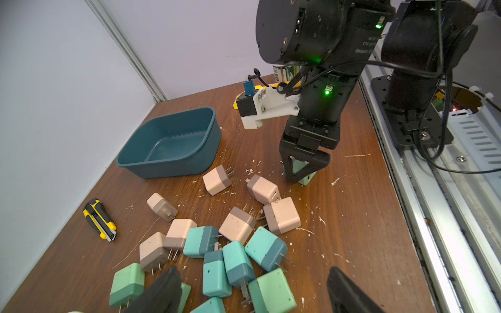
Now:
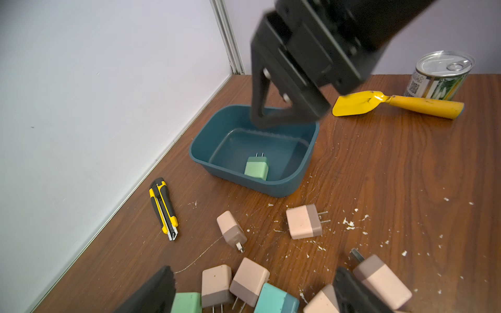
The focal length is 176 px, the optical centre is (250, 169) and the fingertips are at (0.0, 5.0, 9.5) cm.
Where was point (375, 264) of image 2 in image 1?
[255, 179]
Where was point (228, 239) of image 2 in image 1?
[157, 211]
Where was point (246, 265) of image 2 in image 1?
[175, 223]
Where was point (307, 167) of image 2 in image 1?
[218, 146]
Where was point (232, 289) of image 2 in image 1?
[165, 244]
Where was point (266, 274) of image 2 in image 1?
[191, 222]
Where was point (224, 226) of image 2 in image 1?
[153, 203]
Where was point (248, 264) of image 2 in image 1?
[176, 222]
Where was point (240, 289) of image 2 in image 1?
[171, 240]
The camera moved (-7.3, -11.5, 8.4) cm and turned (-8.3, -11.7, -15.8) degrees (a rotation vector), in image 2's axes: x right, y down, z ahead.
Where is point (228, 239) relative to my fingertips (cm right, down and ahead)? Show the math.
Same point in image 1: (157, 211)
Lens distortion: small
With the camera's turn undone = (157, 211) rotated by (8.3, 11.7, 15.8) degrees = (196, 163)
Disparity in y = 163 − 239 = -76 px
Pixels from centre = 163 − 169 = -6 px
Depth = (focal length × move down − pixels from centre × move ahead) / disparity = (176 × (-11.5) − (-6) × 8.4) / (-76) = (-2024 − (-50.4)) / (-76) = -1973.6 / (-76) = 26.0 cm
Right of the camera ≈ -3.3 cm
Down from the camera ≈ 9.5 cm
Offset = (right, down, depth) − fingertips = (-3.3, 9.5, 26.0) − (0.0, 5.0, 9.5) = (-3.3, 4.5, 16.5) cm
Would closing now pinch that exact spot? no
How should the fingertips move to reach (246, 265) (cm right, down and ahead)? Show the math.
Same point in image 1: (175, 223)
Lens distortion: small
With the camera's turn undone = (175, 223) rotated by (8.3, 11.7, 15.8) degrees = (208, 178)
Disparity in y = 178 − 265 = -87 px
Pixels from centre = 178 − 169 = 9 px
Depth = (focal length × move down − pixels from centre × move ahead) / disparity = (176 × (-11.5) − 9 × 8.4) / (-87) = (-2024 − 75.6) / (-87) = -2099.6 / (-87) = 24.1 cm
Right of the camera ≈ -0.6 cm
Down from the camera ≈ 12.2 cm
Offset = (right, down, depth) − fingertips = (-0.6, 12.2, 24.1) − (0.0, 5.0, 9.5) = (-0.6, 7.2, 14.6) cm
Would closing now pinch that exact spot? no
